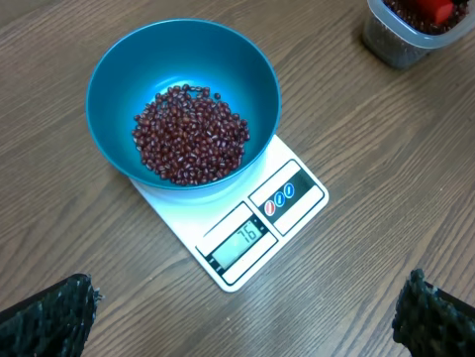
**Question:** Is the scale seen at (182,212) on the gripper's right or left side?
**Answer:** left

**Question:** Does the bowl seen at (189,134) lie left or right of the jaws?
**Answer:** left

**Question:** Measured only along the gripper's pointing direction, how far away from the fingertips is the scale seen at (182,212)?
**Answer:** 8.1 in

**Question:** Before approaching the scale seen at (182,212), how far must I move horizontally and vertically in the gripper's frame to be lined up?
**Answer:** left by 2.8 in, down by 4.0 in

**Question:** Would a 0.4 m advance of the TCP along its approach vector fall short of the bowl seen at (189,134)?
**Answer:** no

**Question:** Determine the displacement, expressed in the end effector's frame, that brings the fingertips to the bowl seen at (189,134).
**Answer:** left by 2.5 in, down by 1.2 in, forward by 9.4 in

